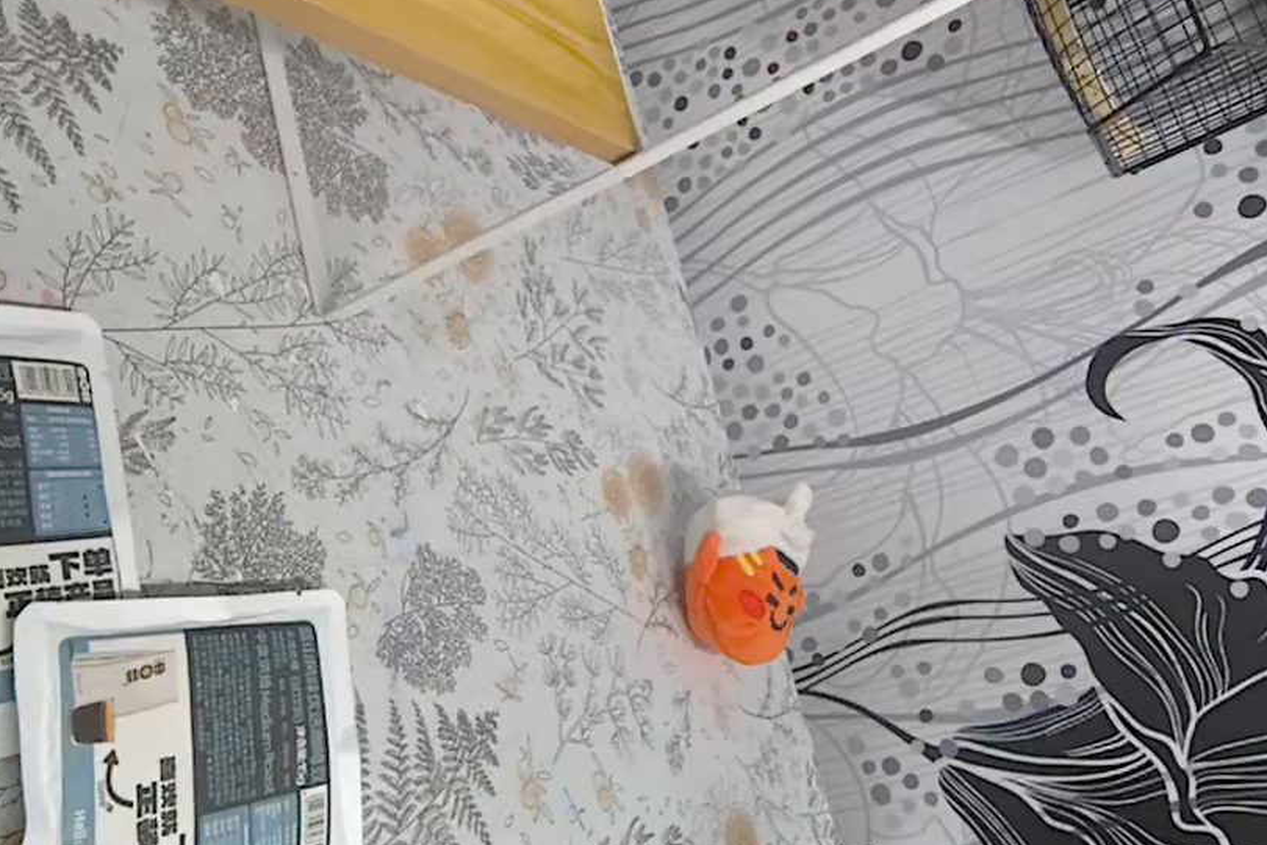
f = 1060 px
The physical width of the small orange toy comes out to 7cm.
